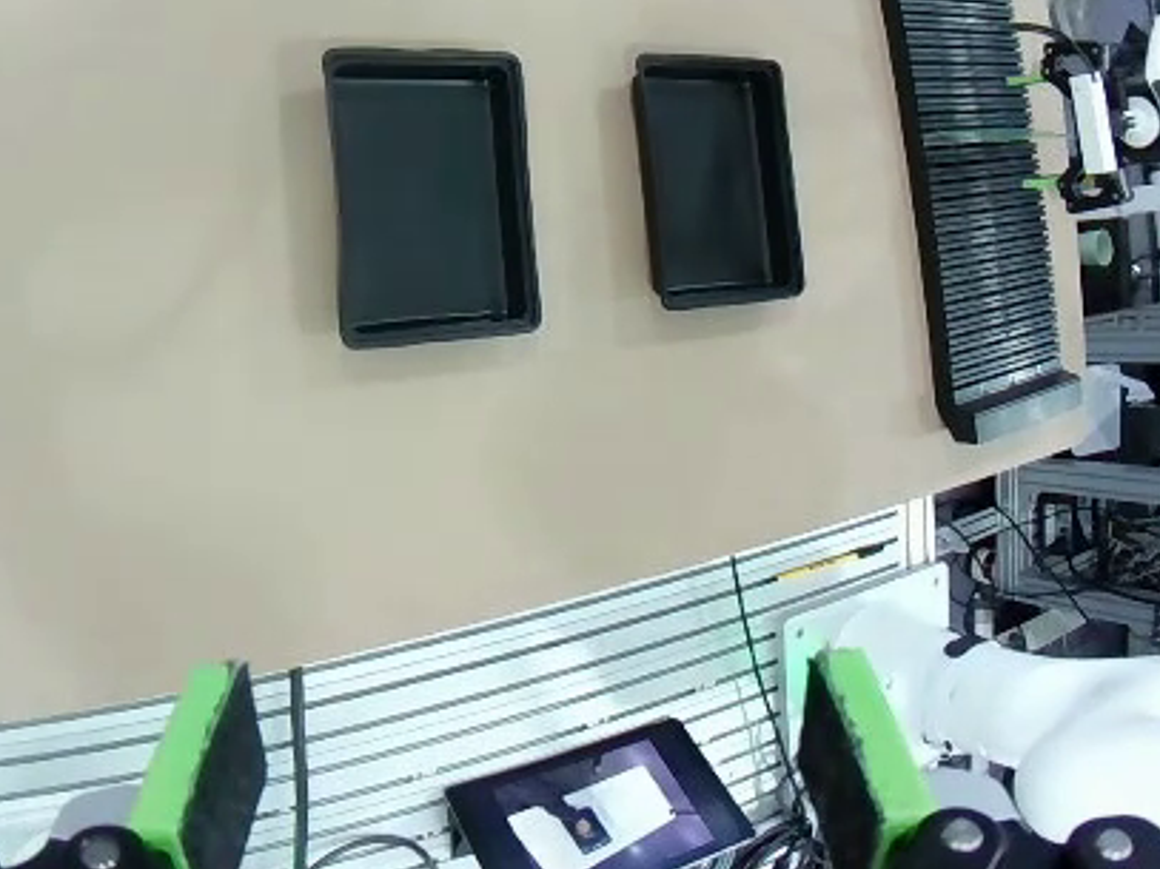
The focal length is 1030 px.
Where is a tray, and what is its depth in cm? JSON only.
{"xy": [426, 123], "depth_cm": 67.9}
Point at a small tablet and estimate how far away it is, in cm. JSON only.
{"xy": [577, 827], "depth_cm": 83.3}
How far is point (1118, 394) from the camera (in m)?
2.045
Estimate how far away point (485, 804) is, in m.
0.836
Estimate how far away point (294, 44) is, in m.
0.636
